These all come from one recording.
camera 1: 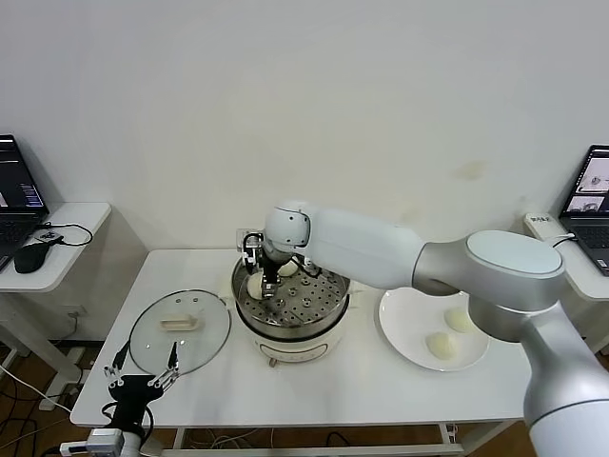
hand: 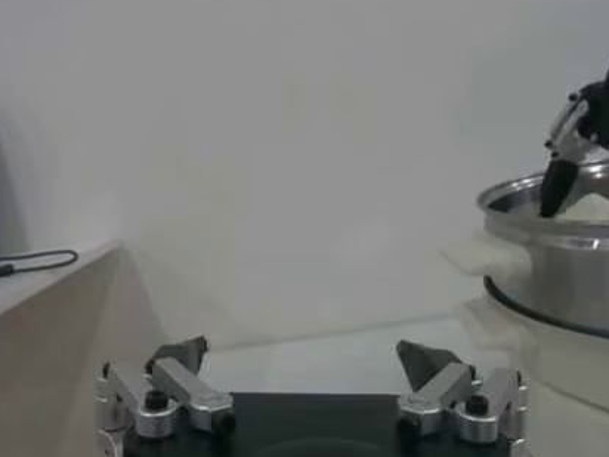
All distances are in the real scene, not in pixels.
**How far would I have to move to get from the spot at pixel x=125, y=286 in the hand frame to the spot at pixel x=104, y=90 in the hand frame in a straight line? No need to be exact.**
29 cm

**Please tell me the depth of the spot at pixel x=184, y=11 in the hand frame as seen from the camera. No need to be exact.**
67 cm

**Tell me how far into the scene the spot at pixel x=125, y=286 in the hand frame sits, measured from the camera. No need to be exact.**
74 cm

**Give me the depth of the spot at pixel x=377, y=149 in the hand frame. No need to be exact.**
69 cm

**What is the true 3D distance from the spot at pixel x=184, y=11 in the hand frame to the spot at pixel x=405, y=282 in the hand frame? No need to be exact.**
50 cm

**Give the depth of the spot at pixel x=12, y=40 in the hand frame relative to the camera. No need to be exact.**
68 cm

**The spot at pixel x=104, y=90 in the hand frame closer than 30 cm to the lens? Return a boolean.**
false

